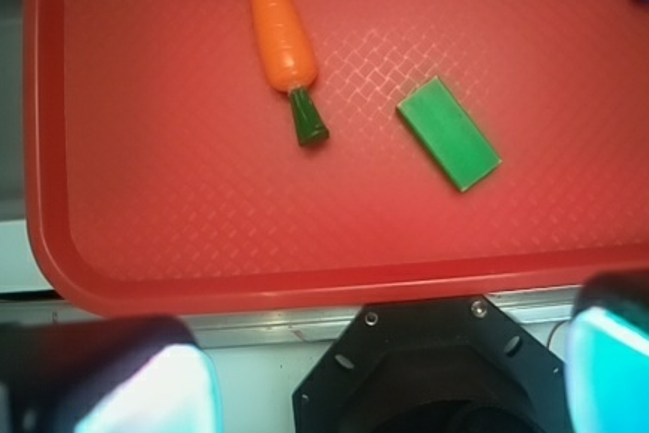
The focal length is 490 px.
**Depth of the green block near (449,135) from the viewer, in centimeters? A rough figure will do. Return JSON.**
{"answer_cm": 28}

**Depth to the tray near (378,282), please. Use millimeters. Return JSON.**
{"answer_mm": 268}

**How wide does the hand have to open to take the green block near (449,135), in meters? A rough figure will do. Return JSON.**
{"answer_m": 0.03}

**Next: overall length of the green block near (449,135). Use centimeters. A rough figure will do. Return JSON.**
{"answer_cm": 6}

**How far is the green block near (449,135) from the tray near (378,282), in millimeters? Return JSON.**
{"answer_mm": 92}

